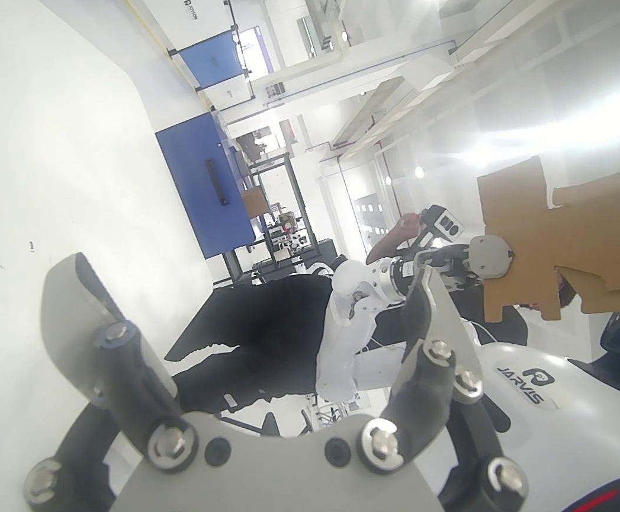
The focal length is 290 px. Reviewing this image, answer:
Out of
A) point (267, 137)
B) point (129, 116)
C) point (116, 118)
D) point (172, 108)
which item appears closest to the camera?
point (116, 118)

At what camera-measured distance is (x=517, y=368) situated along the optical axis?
411 millimetres

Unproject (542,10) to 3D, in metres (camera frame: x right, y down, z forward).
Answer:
(2.956, -3.097, 3.459)

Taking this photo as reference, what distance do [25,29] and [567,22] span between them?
5.414 metres

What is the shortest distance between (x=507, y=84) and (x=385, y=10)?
2503mm

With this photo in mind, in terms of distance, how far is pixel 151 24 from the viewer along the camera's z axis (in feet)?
11.016

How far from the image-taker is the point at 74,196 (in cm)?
33.5

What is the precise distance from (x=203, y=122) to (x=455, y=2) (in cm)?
552.2

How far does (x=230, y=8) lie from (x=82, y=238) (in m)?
4.875

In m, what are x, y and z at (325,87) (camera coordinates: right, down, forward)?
(0.323, -3.366, 5.642)

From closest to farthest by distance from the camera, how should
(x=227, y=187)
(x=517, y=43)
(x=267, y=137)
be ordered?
(x=227, y=187), (x=517, y=43), (x=267, y=137)

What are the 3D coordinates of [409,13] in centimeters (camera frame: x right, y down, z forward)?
(169.9, -409.7, 474.5)

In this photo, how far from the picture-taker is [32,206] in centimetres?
26.4

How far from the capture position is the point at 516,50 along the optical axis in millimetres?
4164

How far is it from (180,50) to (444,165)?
534.0 cm

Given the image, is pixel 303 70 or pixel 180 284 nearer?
pixel 180 284

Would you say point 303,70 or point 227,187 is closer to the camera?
point 227,187

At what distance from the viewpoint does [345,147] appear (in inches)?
302.56

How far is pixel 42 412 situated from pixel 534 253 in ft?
1.718

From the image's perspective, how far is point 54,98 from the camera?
0.345 metres

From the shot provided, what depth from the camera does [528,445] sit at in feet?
1.064

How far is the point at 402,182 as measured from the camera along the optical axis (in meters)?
7.356

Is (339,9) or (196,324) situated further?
(339,9)
